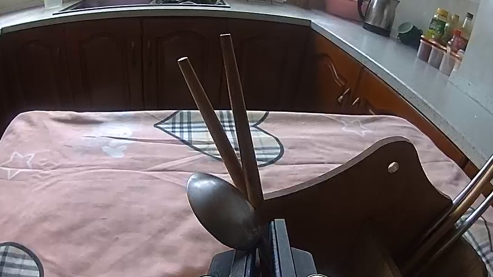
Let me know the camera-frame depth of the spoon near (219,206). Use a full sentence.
Measured from the camera, the spoon near (219,206) is 100 mm away.
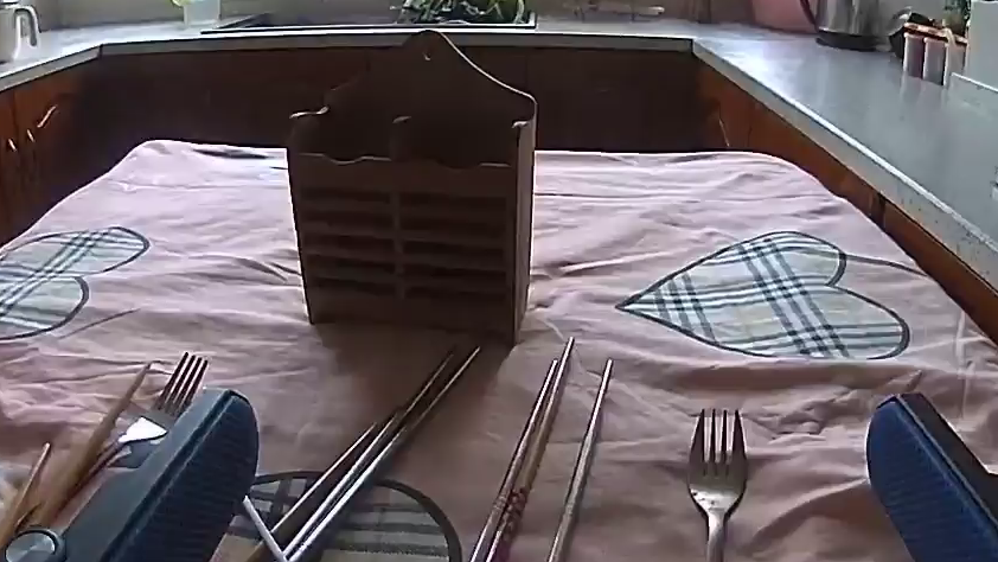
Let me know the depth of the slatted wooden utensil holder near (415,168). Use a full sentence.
Measured from the camera, the slatted wooden utensil holder near (415,168) is 421 mm away.
